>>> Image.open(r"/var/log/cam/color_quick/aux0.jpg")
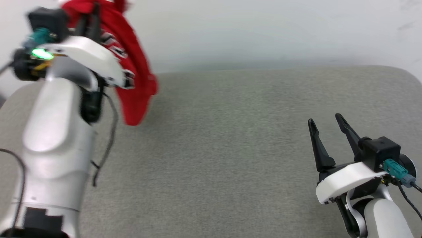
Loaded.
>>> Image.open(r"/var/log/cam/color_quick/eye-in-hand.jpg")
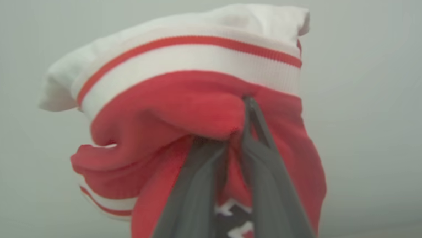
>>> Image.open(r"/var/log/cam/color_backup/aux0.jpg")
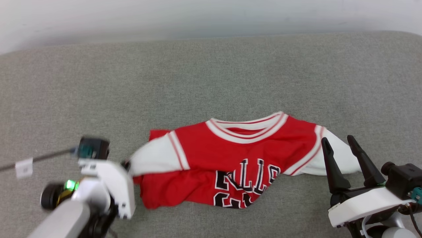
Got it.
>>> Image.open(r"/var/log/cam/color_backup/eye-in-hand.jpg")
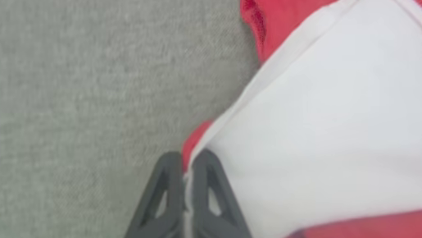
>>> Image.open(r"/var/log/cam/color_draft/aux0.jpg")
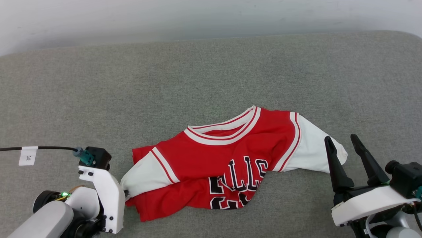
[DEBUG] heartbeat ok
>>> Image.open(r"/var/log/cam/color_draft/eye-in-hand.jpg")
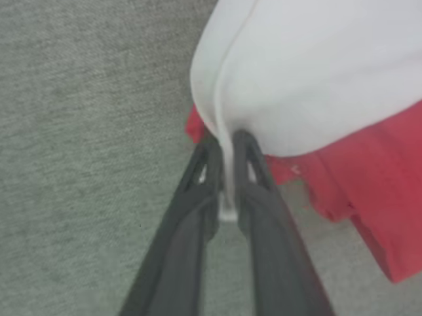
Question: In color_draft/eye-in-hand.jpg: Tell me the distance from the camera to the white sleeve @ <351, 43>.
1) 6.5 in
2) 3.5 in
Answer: 2) 3.5 in

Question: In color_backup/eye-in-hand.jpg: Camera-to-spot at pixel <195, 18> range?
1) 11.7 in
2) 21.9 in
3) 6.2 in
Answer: 3) 6.2 in

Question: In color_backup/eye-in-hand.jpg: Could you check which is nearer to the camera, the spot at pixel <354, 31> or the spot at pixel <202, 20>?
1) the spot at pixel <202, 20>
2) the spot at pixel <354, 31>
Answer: 2) the spot at pixel <354, 31>

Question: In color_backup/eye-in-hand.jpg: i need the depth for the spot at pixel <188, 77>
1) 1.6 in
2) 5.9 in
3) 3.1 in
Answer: 2) 5.9 in

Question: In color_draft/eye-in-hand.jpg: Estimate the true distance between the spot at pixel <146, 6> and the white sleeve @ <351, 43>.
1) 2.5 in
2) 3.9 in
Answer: 1) 2.5 in

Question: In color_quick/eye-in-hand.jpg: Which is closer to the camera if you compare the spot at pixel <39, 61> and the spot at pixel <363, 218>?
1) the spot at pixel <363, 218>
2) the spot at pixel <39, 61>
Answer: 2) the spot at pixel <39, 61>

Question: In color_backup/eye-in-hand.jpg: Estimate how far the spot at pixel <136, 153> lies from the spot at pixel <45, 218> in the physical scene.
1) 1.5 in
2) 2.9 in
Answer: 1) 1.5 in

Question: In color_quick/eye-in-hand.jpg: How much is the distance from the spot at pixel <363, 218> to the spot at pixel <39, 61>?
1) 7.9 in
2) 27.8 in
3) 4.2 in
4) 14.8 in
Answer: 2) 27.8 in

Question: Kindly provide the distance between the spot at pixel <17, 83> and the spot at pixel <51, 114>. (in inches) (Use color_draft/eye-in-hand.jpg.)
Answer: 0.5 in

